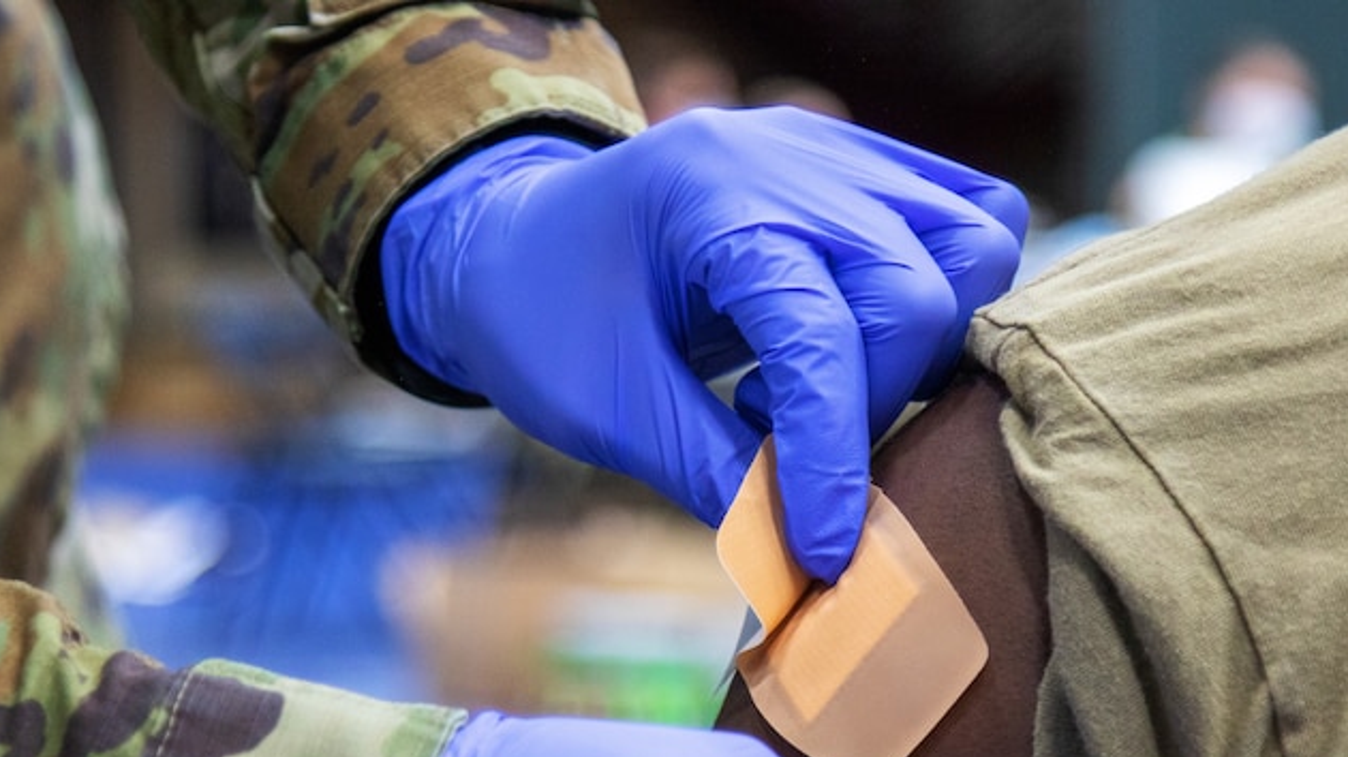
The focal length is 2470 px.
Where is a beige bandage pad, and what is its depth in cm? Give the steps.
Position in the image: (848, 636)
Endpoints: (749, 473), (916, 743)
Span in pixels = sqrt((916 - 749)^2 + (743 - 473)^2) = 317 px
Real span ≈ 7.4 cm
Depth = focal length * real span / span in pixels = 2470 * 7.4 / 317 = 57.7 cm
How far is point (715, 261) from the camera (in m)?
0.636
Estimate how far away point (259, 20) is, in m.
0.791
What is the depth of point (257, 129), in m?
0.805
